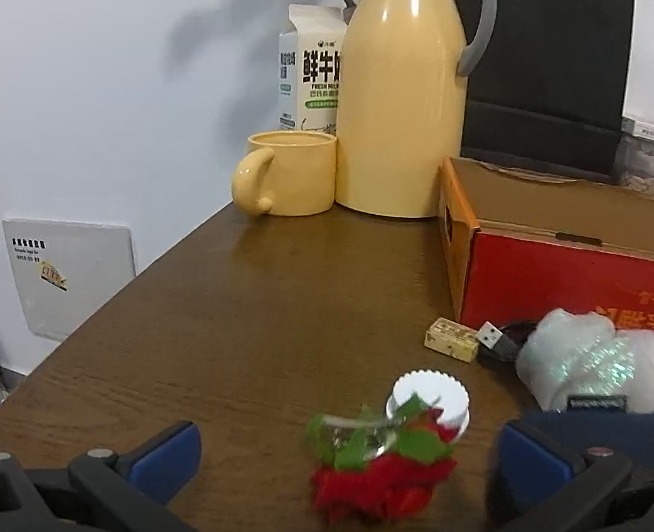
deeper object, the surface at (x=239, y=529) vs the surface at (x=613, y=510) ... the surface at (x=239, y=529)
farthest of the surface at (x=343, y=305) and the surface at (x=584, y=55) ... the surface at (x=584, y=55)
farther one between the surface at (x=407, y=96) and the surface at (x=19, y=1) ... the surface at (x=19, y=1)
